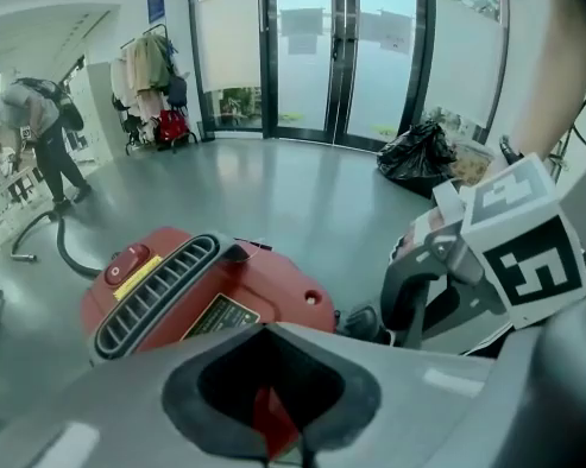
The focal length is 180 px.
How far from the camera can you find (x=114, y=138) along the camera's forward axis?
1713 mm

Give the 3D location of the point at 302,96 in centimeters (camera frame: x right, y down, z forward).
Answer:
(15.0, -146.2, 164.5)

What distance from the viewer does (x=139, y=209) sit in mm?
857

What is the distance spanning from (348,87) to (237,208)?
66.36 inches

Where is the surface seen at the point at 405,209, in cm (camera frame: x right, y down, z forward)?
(70.4, -14.8, 104.3)

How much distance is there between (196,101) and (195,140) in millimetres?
519

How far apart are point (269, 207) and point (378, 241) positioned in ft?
1.878

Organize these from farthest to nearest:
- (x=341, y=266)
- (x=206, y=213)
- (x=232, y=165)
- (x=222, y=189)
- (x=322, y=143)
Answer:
(x=322, y=143) > (x=232, y=165) > (x=222, y=189) > (x=206, y=213) > (x=341, y=266)

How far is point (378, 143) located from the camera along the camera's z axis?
1758 millimetres

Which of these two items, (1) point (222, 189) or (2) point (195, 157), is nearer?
(1) point (222, 189)

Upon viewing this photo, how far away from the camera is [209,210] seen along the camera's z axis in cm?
89.1

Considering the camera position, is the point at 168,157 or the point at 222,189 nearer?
the point at 222,189

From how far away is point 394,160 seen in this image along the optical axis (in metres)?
1.264

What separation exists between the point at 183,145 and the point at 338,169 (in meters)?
1.924

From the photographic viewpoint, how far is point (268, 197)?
3.340 ft

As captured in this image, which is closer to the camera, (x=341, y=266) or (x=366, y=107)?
(x=341, y=266)

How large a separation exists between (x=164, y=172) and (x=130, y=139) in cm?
135.9

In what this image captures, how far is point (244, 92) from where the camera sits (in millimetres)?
1712

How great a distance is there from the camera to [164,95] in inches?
56.27

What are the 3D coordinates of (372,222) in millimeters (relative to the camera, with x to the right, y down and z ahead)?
(418, -58, 918)

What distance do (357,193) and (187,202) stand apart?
1.070m

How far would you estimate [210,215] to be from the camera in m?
0.864

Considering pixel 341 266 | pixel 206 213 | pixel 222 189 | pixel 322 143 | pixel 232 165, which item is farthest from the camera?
pixel 322 143
